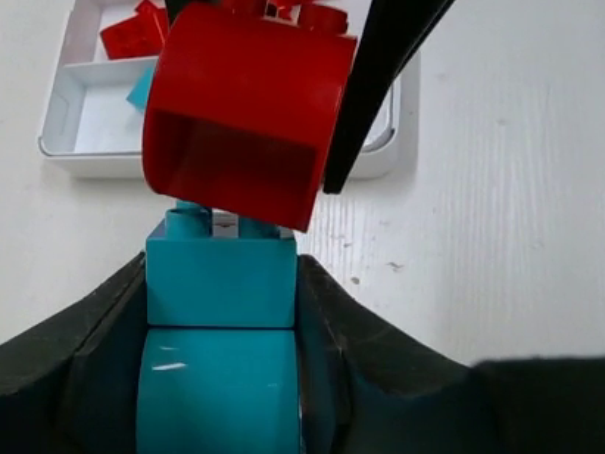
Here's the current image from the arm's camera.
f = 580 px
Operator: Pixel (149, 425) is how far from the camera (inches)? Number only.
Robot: 4.4
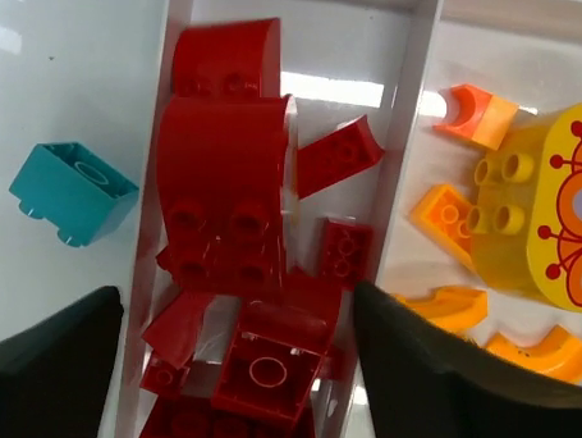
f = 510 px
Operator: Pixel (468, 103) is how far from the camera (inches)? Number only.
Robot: 7.0
